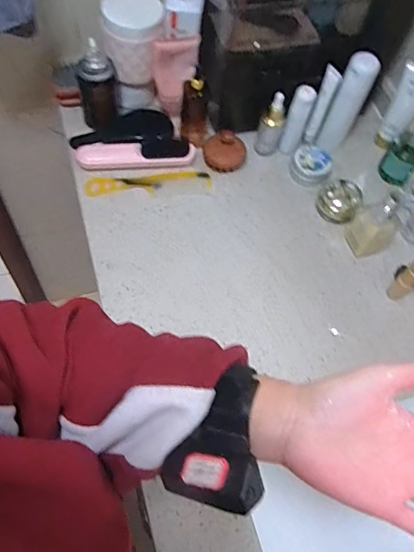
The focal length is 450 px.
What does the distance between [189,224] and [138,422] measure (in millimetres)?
500

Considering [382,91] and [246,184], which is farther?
[382,91]

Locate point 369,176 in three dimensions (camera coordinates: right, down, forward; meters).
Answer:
(0.351, -0.213, 1.031)

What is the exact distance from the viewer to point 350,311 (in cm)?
70.1

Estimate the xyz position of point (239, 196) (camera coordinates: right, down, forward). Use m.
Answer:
(0.053, -0.131, 0.784)

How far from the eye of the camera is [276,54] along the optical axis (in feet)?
2.521

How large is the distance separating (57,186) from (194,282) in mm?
585

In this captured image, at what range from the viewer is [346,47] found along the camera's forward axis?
78.7 centimetres

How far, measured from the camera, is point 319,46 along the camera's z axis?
765 mm

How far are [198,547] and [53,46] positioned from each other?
833 mm

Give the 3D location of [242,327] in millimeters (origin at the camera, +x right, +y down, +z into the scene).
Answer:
(50, 76, 656)

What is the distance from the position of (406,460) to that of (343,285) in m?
0.452

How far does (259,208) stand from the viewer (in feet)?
2.544

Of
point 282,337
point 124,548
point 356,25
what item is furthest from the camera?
point 356,25

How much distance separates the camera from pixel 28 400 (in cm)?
31.0

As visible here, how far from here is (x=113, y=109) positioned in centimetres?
85.3

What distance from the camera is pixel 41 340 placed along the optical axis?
12.43 inches

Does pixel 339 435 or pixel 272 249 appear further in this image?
pixel 272 249

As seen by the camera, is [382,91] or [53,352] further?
[382,91]

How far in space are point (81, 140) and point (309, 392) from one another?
0.655 m

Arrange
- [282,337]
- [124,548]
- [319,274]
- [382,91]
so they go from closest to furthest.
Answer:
[124,548], [282,337], [319,274], [382,91]

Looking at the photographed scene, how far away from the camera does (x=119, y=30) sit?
73.5 cm

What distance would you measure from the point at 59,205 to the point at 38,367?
2.970 feet
